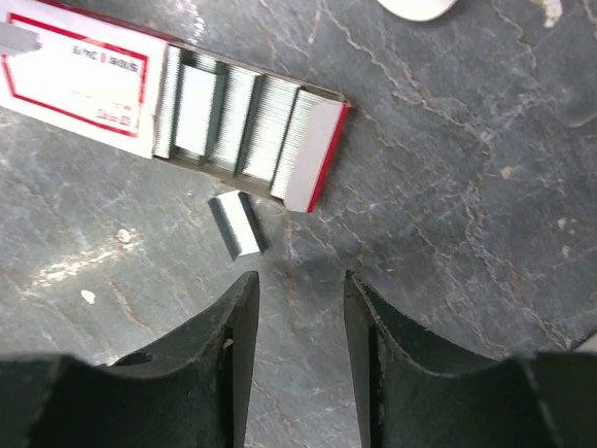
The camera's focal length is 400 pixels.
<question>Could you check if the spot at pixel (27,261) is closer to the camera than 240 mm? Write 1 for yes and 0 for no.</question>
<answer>1</answer>
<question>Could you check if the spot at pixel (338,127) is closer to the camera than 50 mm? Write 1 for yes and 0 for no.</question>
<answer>0</answer>
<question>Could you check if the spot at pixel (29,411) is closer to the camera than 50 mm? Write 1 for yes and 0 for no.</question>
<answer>1</answer>
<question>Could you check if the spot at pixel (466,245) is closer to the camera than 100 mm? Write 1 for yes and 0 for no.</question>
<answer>0</answer>
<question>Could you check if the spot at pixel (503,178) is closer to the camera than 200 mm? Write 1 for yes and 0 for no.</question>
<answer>1</answer>
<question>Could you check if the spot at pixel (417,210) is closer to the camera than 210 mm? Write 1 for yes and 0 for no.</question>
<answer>1</answer>
